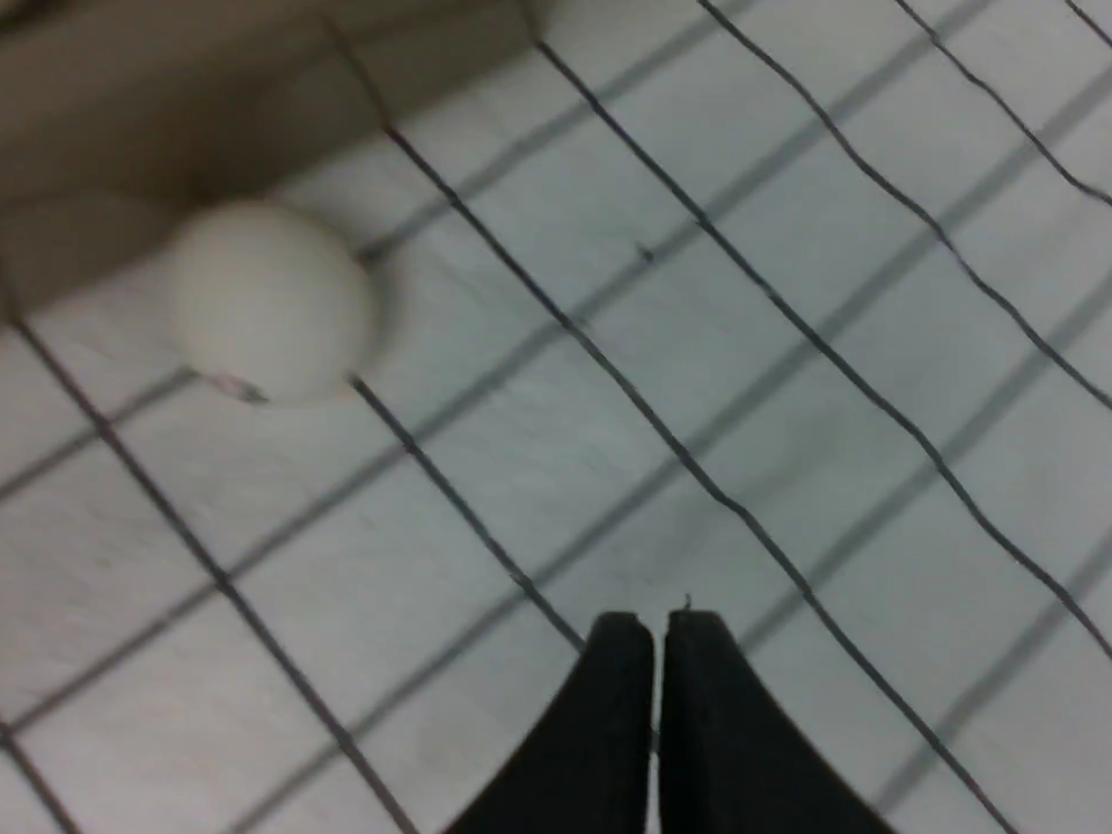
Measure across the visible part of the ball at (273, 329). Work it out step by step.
Actual size: about 4.4 cm
Endpoints: (273, 202), (273, 405)
Size in pixels = 405 - 202 = 203 px
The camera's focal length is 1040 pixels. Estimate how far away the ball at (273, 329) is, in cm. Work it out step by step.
Depth = focal length * actual size / size in pixels = 1040 * 4.4 / 203 = 22.5 cm
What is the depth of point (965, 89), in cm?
32.7
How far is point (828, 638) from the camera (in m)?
0.265
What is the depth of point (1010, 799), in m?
0.264
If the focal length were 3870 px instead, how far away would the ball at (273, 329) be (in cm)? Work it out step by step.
Depth = focal length * actual size / size in pixels = 3870 * 4.4 / 203 = 83.9 cm
